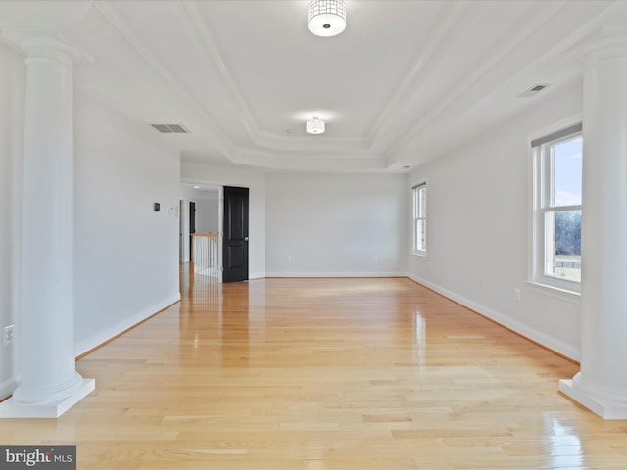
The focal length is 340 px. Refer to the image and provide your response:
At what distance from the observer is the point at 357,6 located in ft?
8.25

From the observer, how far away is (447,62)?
317cm

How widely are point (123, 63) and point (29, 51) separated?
0.67 m

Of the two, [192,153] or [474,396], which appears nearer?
[474,396]

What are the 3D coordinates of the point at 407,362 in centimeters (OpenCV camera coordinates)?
(84, 114, 300)

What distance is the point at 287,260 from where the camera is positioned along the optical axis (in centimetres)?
803

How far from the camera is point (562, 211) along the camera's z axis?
11.1 feet

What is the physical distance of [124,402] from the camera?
7.55 ft

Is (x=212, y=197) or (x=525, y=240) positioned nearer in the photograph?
(x=525, y=240)

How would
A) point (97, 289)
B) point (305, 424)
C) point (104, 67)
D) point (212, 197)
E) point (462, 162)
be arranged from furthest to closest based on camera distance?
point (212, 197), point (462, 162), point (97, 289), point (104, 67), point (305, 424)

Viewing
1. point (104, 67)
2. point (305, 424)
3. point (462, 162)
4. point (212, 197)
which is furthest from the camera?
point (212, 197)

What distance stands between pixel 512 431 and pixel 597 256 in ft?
4.17

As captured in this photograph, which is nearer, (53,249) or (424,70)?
(53,249)

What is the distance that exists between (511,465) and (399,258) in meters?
6.52

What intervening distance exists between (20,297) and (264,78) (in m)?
3.01

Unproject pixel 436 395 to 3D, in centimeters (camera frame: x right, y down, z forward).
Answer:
(89, 115, 242)

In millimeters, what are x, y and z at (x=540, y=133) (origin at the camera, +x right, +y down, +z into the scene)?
(2335, -1044, 3461)

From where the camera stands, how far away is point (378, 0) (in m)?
2.44

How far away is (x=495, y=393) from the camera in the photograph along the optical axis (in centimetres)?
245

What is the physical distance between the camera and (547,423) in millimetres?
2074

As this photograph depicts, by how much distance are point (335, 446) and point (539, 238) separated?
3087mm

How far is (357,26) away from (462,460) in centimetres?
311

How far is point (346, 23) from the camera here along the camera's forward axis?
2.68 meters
